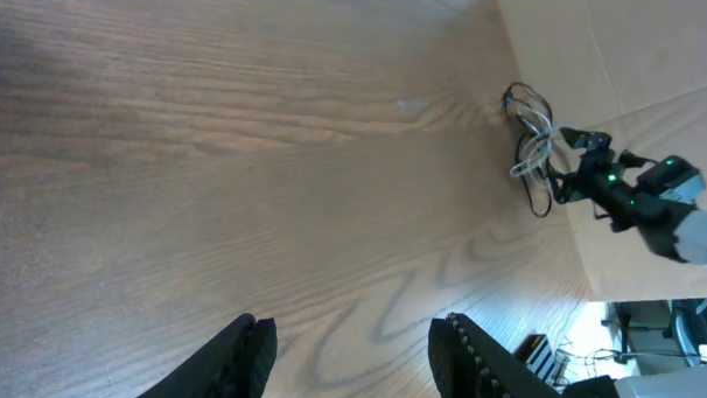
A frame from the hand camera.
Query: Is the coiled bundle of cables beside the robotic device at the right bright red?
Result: No, the coiled cables are black and white or light grey rather than red.
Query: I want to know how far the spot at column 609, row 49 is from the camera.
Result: 32 inches
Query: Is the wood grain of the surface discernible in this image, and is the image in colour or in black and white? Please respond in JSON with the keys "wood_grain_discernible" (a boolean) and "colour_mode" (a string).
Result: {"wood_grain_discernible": true, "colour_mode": "colour"}
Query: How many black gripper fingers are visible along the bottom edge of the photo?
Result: Two black gripper fingers are visible along the bottom edge.
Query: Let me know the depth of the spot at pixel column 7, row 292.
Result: 9 inches
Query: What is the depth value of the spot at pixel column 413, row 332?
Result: 18 inches
